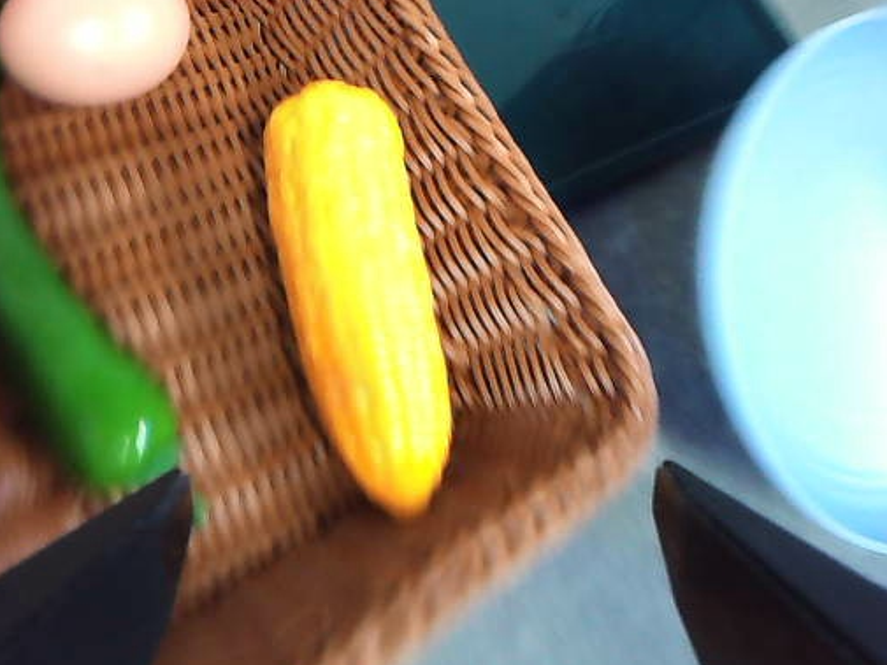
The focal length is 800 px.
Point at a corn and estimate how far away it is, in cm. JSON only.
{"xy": [355, 316], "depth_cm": 23.6}
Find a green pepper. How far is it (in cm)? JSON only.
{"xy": [36, 313], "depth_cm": 21.3}
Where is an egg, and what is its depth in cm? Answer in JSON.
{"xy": [95, 30], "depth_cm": 24.8}
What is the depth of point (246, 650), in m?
0.202
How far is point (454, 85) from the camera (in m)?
0.272
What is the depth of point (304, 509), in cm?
25.0
